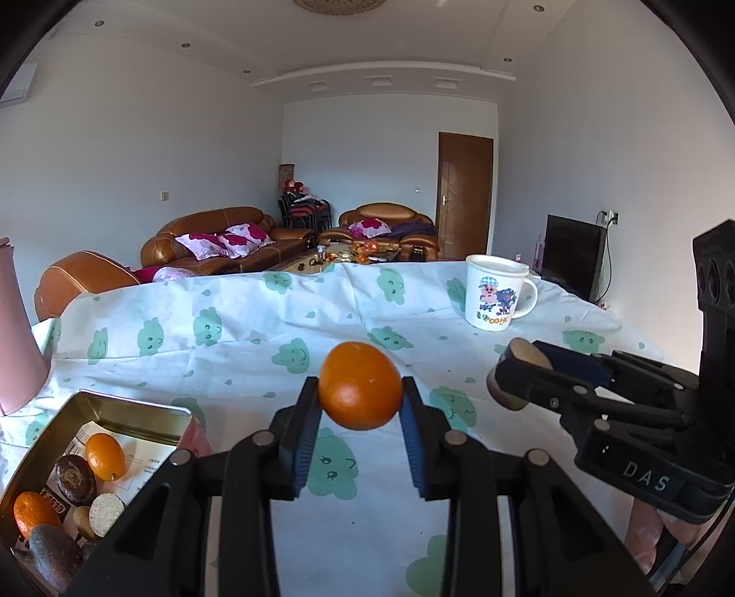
Give the depth of the cloud-print tablecloth at <230, 331> relative to the camera.
[1] 0.2 meters
[2] 0.3 meters
[2]

What's the distance to the point at <595, 236> from the camera position?
[1] 2.3 meters
[2] 1.1 meters
[2]

What's the depth of the point at <336, 199> in this frame?
[1] 2.5 meters
[2] 1.5 meters
[3] 0.9 meters
[4] 4.2 meters
[4]

depth of the point at <433, 183>
[1] 8.2 meters
[2] 3.9 meters
[2]

how far is the point at <181, 270> from the open metal tin at <138, 413> in real life
[1] 0.6 meters
[2] 0.4 meters
[3] 1.4 meters
[4] 0.9 meters
[3]

Find the distance between the point at <476, 216> and the camera.
[1] 2.5 meters
[2] 1.5 meters
[3] 3.9 meters
[4] 1.0 meters
[3]

